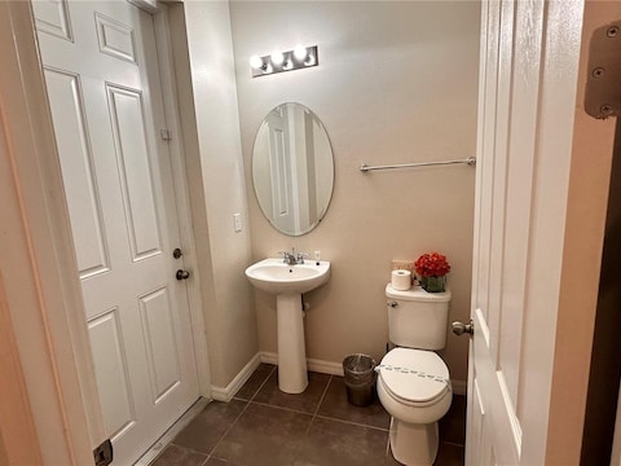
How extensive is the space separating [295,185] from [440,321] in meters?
1.17

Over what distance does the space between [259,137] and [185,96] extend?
1.77ft

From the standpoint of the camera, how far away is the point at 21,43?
0.47 meters

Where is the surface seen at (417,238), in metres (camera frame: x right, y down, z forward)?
(0.61, 0.03, 1.95)

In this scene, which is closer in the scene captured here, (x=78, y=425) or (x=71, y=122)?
(x=78, y=425)

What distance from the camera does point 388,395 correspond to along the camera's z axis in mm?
1501

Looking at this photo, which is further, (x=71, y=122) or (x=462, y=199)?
(x=462, y=199)

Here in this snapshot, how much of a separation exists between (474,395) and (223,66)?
2069mm

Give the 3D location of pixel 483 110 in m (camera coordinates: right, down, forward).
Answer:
(0.49, -0.35, 0.97)

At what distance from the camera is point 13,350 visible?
480 millimetres

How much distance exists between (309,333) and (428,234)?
104 cm

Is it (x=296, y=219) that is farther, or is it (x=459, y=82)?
(x=296, y=219)

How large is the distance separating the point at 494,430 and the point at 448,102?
1559 mm

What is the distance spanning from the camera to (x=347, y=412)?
1929 millimetres

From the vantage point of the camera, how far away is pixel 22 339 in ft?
1.60

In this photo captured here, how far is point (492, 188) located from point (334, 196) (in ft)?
4.22

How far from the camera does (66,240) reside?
54 centimetres

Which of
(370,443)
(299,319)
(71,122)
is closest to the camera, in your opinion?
(71,122)

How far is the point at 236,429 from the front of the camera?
5.92 feet

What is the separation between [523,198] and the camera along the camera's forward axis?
55cm

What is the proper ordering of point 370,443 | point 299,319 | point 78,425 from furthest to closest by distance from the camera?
point 299,319
point 370,443
point 78,425

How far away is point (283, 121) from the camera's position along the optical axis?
6.87 feet

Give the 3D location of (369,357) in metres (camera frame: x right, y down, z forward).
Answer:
(0.37, 0.80, 2.13)
